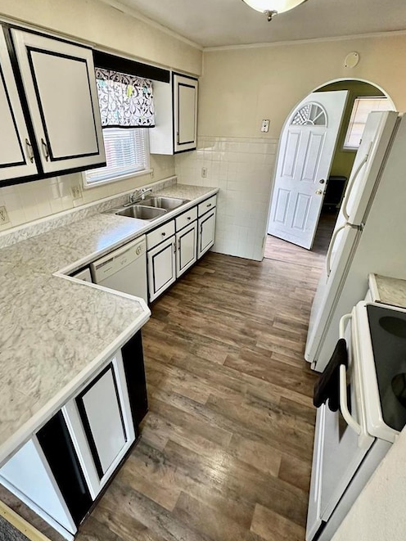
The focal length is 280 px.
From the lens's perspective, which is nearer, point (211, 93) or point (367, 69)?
point (367, 69)

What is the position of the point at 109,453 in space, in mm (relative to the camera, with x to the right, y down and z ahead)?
(-466, 906, 1351)

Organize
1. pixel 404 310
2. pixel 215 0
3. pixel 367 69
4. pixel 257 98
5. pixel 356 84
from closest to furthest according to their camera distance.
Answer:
pixel 404 310 → pixel 215 0 → pixel 367 69 → pixel 257 98 → pixel 356 84

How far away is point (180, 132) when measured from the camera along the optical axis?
10.3 ft

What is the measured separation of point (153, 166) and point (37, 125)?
179 centimetres

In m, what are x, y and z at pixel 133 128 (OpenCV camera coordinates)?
(-0.67, -1.34, 2.63)

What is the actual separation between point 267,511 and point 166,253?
205cm

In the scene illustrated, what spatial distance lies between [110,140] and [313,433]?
2.90m

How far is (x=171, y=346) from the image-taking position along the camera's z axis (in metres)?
2.33

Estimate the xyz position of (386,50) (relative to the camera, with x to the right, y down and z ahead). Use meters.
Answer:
(1.59, -1.91, 2.54)

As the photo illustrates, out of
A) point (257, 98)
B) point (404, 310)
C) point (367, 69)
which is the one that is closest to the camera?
point (404, 310)

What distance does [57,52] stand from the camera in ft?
5.33

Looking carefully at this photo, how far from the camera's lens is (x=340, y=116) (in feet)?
11.6

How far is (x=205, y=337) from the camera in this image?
8.06 ft

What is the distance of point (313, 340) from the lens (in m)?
2.12

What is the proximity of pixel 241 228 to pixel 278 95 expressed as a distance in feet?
4.99

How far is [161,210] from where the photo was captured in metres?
2.89

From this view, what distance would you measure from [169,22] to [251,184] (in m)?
1.75

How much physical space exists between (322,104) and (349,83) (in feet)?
7.96

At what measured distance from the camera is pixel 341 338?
4.43 ft

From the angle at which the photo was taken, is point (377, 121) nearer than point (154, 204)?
Yes

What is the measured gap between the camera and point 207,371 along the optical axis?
2.12 meters

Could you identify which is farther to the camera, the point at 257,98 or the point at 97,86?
the point at 257,98
